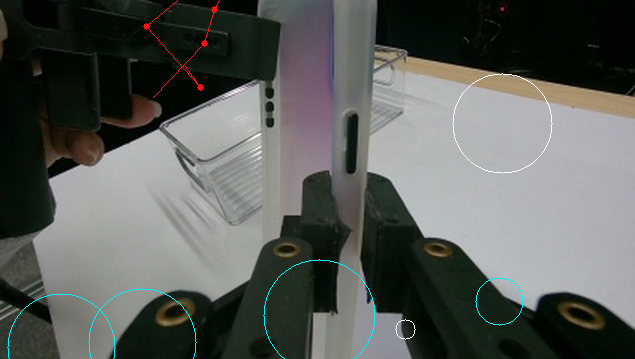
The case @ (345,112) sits 3 inches from the camera.
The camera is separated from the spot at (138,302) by 10 inches.
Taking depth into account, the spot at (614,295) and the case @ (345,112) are 9 inches apart.
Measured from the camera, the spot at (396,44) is 58 inches away.
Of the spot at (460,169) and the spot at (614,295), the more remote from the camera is the spot at (460,169).
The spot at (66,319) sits 9 inches from the camera.
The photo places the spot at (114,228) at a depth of 12 inches.
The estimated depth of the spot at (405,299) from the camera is 3 inches.
